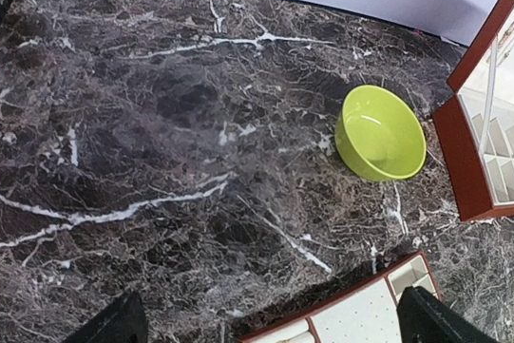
Lining my fingers up with the lime bowl at pixel (381, 142) takes a sideways move of 13.4 cm to the right.
The approach depth from the fingertips to the lime bowl at pixel (381, 142) is about 27.9 cm.
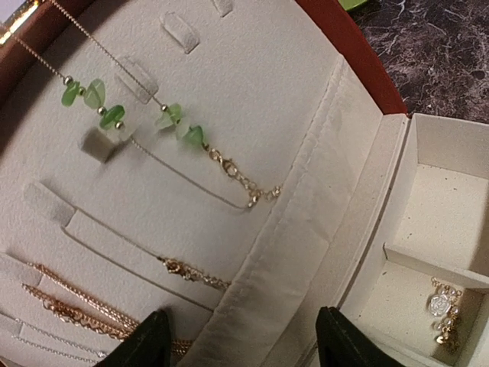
Lining my fingers up with the green bead at pixel (114, 115) takes a sideways move of 4.5 cm to the left.
The approach depth from the fingertips to the green bead at pixel (114, 115) is about 2.1 cm.
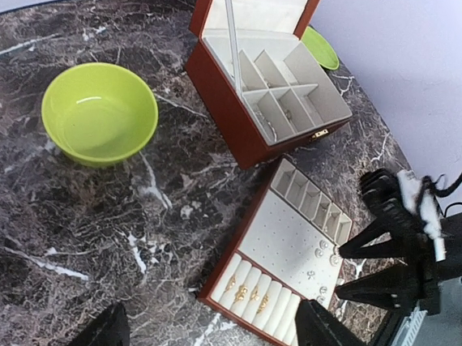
Lining my fingers up with the green bowl at pixel (99, 110) takes a sideways move of 12.1 cm to the left.
The approach depth from the fingertips to the green bowl at pixel (99, 110) is about 22.1 cm.
